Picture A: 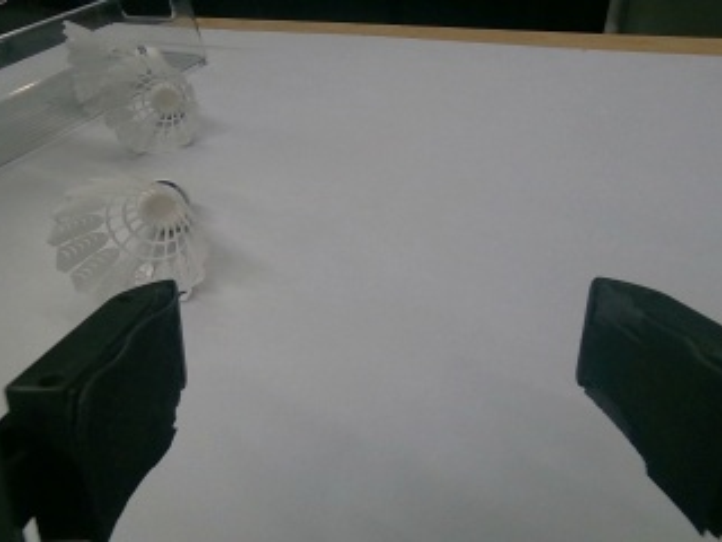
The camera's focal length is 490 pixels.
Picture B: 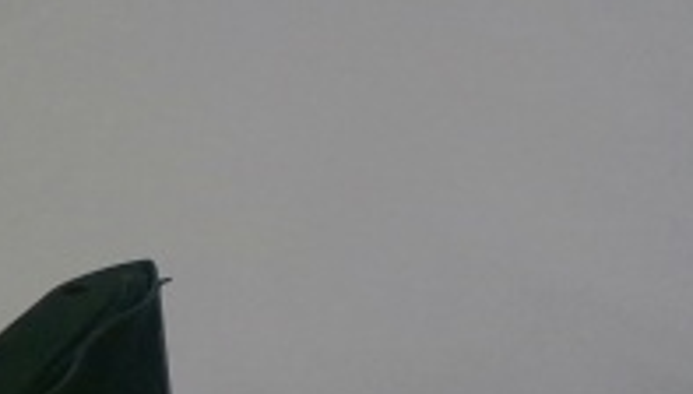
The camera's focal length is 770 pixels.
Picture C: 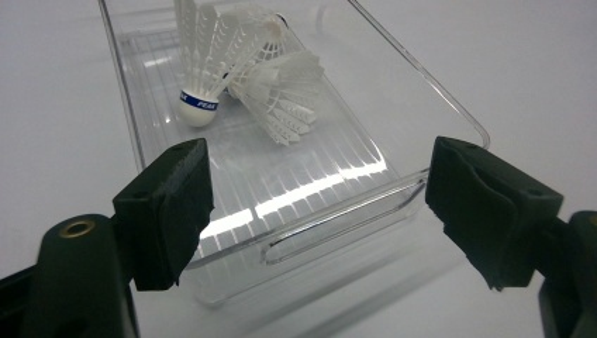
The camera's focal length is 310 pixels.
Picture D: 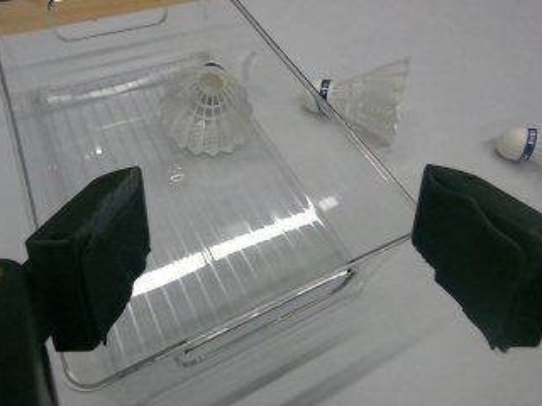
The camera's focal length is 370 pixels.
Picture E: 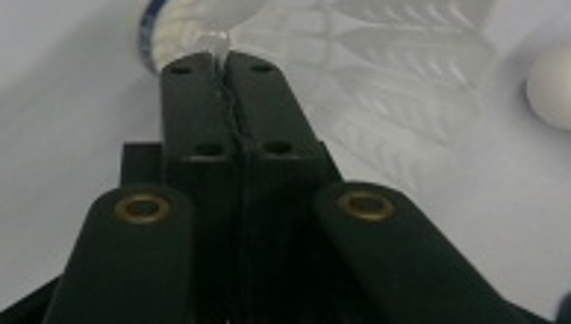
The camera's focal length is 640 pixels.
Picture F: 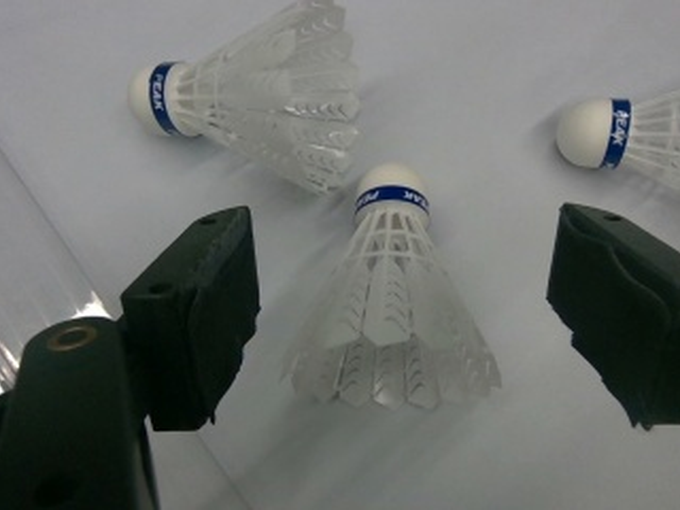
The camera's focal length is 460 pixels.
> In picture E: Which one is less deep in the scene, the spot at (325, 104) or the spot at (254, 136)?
The spot at (254, 136).
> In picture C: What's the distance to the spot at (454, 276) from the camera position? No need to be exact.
Roughly 0.19 m.
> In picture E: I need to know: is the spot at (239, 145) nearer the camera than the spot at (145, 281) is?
No.
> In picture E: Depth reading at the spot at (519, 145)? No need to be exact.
Roughly 0.21 m.
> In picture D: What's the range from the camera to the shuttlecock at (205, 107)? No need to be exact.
Roughly 0.29 m.
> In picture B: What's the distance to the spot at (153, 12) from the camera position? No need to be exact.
Roughly 0.33 m.
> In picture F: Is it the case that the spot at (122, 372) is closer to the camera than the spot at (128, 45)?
Yes.
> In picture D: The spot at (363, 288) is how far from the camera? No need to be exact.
Roughly 0.23 m.
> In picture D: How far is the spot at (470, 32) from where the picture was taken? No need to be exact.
Roughly 0.42 m.
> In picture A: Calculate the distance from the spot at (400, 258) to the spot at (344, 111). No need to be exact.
Roughly 0.17 m.
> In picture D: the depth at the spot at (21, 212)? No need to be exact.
Roughly 0.23 m.
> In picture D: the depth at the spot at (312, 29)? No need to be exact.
Roughly 0.39 m.
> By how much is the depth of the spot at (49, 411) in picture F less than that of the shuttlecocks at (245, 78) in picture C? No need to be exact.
0.15 m.
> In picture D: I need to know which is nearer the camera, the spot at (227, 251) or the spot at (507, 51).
The spot at (227, 251).
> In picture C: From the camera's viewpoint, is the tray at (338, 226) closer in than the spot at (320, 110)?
Yes.
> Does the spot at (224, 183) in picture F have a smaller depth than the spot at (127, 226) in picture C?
No.
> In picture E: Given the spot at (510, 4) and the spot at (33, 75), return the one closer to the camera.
The spot at (33, 75).
